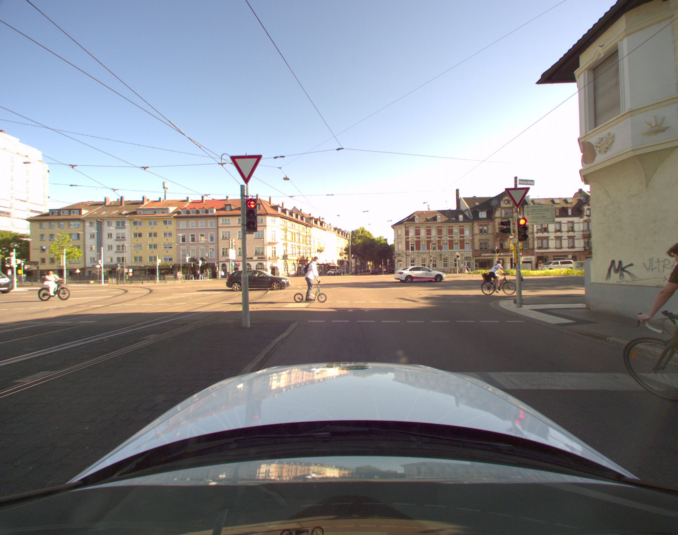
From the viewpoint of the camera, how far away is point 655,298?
109 inches

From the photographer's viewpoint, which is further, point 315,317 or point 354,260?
point 354,260

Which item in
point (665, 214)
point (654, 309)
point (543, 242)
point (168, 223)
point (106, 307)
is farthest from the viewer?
point (168, 223)

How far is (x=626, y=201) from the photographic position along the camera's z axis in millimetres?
6585

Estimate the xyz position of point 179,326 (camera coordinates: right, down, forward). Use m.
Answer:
(-4.16, 1.52, 6.43)

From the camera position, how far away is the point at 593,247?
7.49m

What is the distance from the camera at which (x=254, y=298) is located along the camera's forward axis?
12.2 meters

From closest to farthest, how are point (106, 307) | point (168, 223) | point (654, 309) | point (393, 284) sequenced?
point (654, 309) → point (106, 307) → point (393, 284) → point (168, 223)

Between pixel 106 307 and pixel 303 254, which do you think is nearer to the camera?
pixel 106 307

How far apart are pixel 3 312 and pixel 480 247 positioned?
64954 mm

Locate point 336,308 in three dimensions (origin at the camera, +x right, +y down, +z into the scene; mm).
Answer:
(-256, 1499, 9137)

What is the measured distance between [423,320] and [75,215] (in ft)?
277

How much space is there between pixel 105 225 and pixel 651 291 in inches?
3205

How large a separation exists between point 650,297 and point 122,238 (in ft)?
267

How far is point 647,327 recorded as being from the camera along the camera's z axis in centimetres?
284

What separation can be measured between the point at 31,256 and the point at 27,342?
3352 inches

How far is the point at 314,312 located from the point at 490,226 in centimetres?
6029

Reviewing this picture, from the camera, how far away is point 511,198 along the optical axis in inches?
357

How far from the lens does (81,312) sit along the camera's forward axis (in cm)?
907

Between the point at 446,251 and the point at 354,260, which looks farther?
the point at 354,260

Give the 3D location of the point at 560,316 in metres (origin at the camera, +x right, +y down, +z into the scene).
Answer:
(6.16, 1.41, 7.21)

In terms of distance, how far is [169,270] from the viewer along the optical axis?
2491 inches

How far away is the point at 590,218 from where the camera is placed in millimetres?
7407
